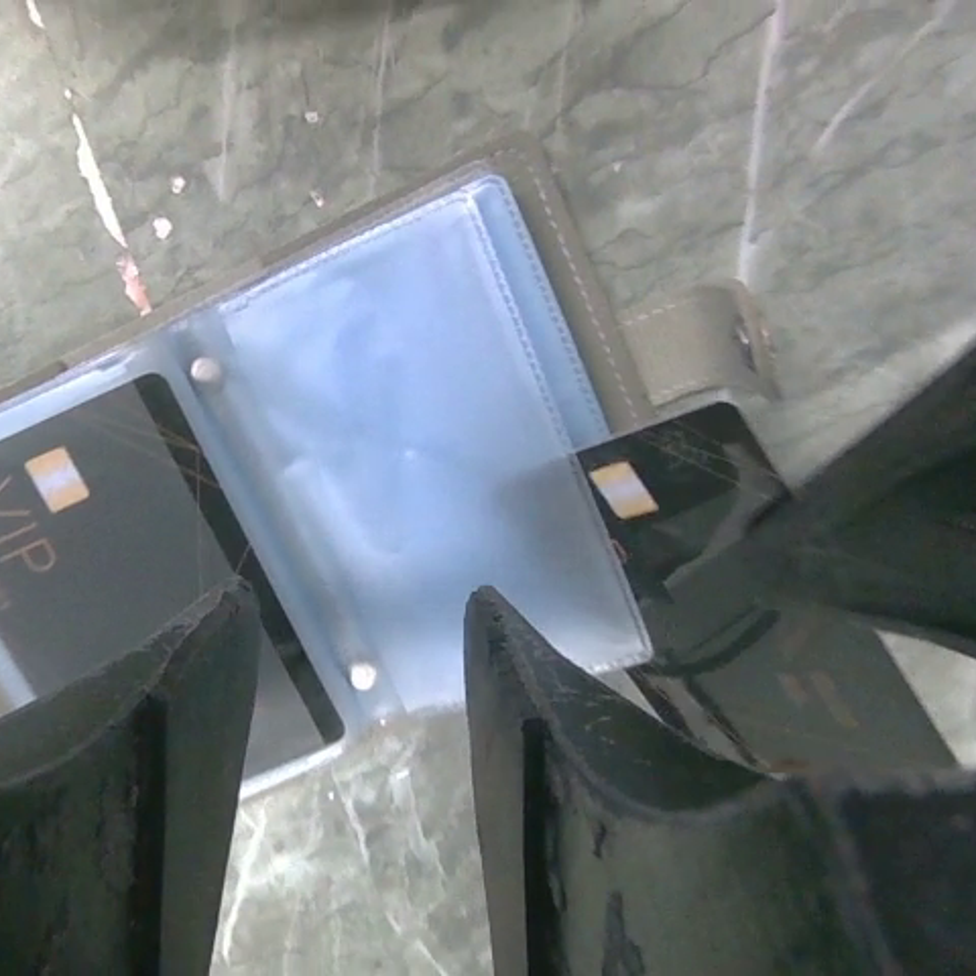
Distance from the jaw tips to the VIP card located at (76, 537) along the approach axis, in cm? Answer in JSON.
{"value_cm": 2.0}
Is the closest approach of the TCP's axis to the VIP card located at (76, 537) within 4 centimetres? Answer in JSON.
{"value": false}
